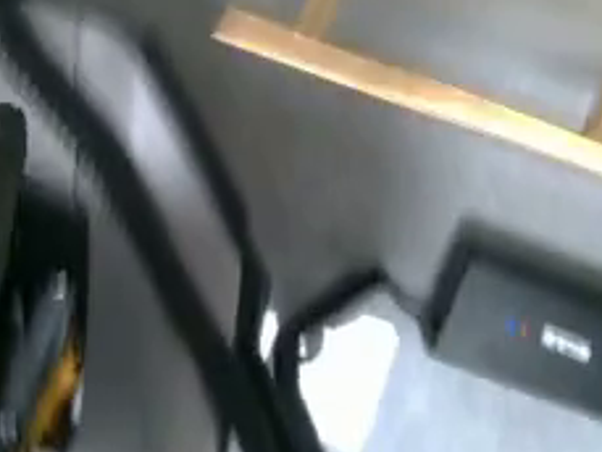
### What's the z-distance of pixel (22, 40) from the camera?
46.7 cm

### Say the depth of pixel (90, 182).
47.9 cm

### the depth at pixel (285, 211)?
74.3 cm

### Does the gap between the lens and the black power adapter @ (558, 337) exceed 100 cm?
no

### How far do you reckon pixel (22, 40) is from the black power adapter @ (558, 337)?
49.5 cm

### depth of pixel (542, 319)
73.1 cm

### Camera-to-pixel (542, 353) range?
74.0 cm

